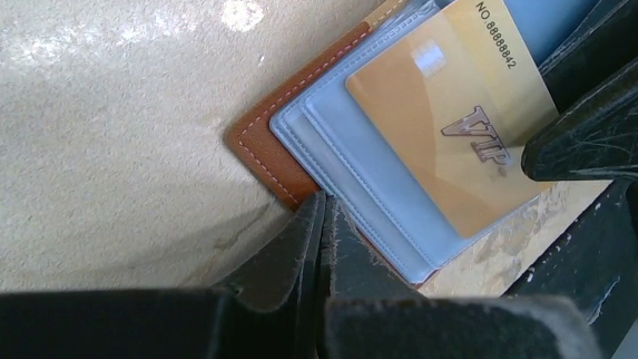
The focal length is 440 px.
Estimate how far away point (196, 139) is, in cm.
12.8
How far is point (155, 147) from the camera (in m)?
0.121
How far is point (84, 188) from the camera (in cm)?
11.1
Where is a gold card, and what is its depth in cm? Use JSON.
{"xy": [457, 97], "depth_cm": 13.9}
